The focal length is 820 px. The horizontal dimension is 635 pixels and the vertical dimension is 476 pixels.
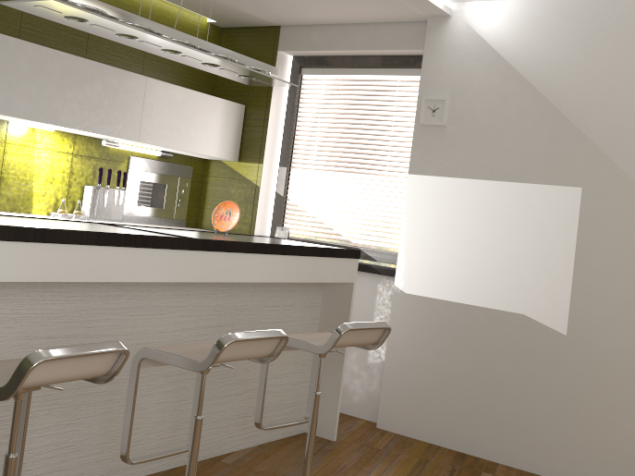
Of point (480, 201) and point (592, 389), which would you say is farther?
point (480, 201)

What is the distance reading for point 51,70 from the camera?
4620 mm

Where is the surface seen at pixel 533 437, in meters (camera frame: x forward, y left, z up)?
(4.80, -1.23, -1.14)

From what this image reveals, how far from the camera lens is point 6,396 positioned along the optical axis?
2.16m

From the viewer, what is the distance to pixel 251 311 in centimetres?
438

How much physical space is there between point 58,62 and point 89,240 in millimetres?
1972

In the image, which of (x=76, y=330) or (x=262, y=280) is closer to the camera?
(x=76, y=330)

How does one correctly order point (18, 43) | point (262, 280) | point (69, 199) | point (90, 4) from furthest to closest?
point (69, 199), point (18, 43), point (262, 280), point (90, 4)

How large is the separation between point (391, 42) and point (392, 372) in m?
2.19

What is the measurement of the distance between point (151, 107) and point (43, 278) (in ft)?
8.49

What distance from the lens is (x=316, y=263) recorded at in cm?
449

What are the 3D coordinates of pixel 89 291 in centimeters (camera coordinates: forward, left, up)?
(340, 95, -22)

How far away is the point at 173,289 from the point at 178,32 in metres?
1.20

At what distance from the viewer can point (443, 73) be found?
17.0ft

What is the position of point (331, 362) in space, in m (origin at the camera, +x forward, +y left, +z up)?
(4.91, -0.08, -0.74)

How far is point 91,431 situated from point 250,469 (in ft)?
3.11

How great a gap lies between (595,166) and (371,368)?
194 centimetres

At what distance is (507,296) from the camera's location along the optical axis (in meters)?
4.92

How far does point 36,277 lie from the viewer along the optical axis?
2.91 metres

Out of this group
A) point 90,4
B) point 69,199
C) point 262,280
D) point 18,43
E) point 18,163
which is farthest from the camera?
point 69,199

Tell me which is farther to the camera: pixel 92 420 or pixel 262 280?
pixel 262 280

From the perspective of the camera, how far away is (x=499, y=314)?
16.2 ft

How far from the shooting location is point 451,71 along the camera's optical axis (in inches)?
203
